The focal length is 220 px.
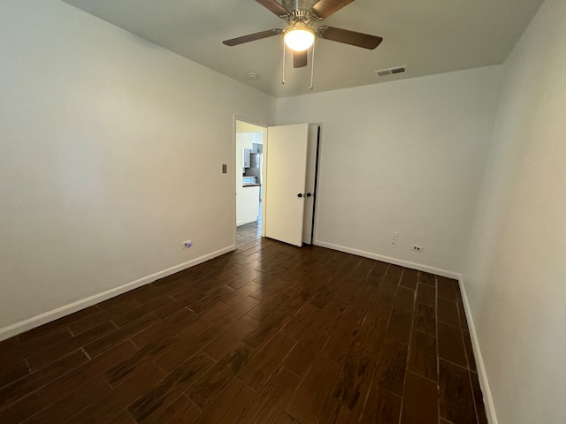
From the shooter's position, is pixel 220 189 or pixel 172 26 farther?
pixel 220 189

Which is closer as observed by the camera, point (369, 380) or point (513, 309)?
point (513, 309)

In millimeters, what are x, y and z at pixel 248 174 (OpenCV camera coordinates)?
(-1297, -1395, 8297)

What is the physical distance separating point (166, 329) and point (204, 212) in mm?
1557

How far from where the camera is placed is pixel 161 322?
196 cm

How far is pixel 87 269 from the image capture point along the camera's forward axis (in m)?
2.08

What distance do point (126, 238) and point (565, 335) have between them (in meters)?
3.04

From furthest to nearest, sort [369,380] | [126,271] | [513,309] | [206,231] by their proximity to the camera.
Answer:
1. [206,231]
2. [126,271]
3. [369,380]
4. [513,309]

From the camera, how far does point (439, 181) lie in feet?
9.35

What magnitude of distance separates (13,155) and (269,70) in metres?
2.52

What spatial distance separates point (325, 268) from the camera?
3.09 m

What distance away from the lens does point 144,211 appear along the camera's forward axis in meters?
2.42

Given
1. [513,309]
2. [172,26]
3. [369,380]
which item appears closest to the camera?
[513,309]

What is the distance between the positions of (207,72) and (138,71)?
0.84 m

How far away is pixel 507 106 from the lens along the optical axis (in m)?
2.03

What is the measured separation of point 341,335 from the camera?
1.89 meters

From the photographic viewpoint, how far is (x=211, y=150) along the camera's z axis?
3004 mm

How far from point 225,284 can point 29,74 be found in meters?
2.40

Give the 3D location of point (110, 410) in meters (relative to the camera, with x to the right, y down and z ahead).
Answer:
(-0.97, 1.12, 1.26)

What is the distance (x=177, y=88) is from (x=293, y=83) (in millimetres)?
1554

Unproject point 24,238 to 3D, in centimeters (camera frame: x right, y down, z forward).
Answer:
(-200, 21, 173)

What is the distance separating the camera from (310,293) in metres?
2.48
